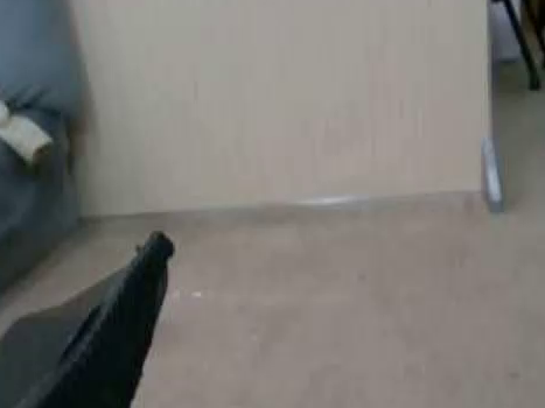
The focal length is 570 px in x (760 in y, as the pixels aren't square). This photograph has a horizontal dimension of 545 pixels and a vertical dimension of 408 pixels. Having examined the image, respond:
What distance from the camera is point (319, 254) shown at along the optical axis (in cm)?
132.7

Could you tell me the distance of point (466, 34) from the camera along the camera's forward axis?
1.414 meters

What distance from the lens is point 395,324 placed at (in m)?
1.027

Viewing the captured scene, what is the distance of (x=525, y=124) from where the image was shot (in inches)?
75.61

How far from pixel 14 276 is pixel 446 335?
1057 mm

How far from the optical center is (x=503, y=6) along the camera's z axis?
2.446 metres

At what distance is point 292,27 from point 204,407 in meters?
0.845

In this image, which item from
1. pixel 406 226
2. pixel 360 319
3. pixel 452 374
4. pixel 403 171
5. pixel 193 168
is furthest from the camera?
pixel 193 168

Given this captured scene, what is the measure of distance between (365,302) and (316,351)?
15.9 centimetres

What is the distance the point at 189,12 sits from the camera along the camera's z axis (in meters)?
1.572

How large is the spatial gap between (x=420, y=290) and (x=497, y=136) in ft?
3.006

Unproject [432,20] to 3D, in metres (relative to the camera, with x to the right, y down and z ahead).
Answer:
(0.403, -0.348, 1.427)

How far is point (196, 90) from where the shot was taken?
1.617m

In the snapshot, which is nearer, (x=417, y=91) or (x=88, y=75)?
(x=417, y=91)

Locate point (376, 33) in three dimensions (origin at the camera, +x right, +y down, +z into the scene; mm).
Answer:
(266, -326, 1467)

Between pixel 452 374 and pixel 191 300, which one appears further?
pixel 191 300

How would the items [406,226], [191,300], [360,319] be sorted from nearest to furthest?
1. [360,319]
2. [191,300]
3. [406,226]

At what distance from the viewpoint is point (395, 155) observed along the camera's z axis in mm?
1524

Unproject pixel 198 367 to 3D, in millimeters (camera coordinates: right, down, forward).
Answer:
(-129, 221, 1032)

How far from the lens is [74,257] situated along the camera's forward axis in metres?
1.575

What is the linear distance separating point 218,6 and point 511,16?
4.530 ft

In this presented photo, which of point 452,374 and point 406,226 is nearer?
point 452,374

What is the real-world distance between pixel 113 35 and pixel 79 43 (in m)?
0.098
